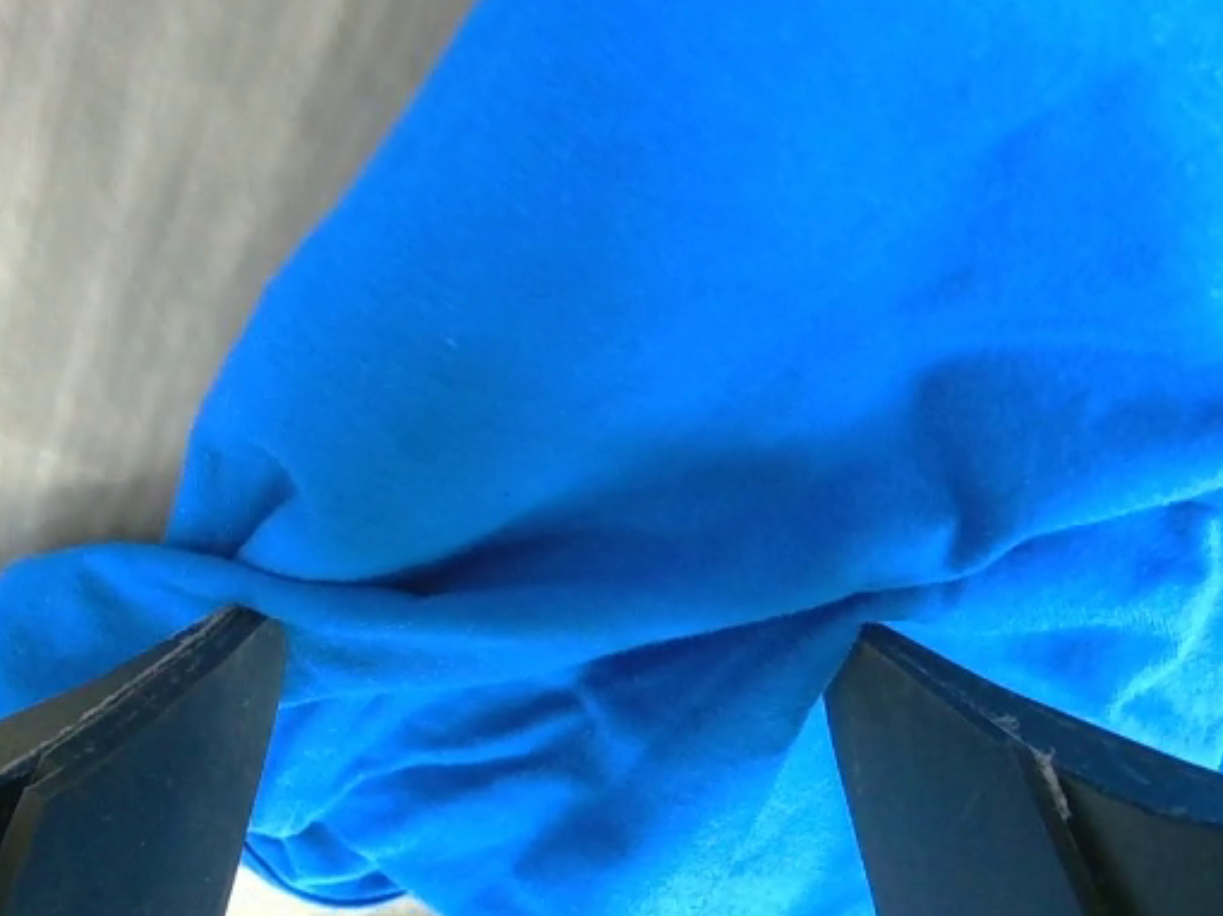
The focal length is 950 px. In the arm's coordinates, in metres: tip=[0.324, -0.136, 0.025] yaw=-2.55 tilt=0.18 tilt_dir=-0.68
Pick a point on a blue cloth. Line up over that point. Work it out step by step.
Blue cloth: at (799, 288)
Spot straight below the gripper: (549, 626)
Gap right in the picture ≈ 0.030 m
Gap up in the picture ≈ 0.058 m
Picture right, in the arm's axes = (cos(yaw), sin(yaw)) = (cos(-2.55), sin(-2.55)) = (-0.830, -0.558)
Picture up, in the arm's axes = (-sin(yaw), cos(yaw)) = (0.558, -0.830)
Move = gap right × picture right + gap up × picture up = 0.030 × (-0.830, -0.558) + 0.058 × (0.558, -0.830) = (0.007, -0.065) m
Target = tip + move = (0.324, -0.136) + (0.007, -0.065) = (0.331, -0.201) m
Length of the move = √(0.007² + (-0.065)²) = 0.065 m
Lined up before moving (within 0.02 m)? 0.065 ≥ 0.02, so no
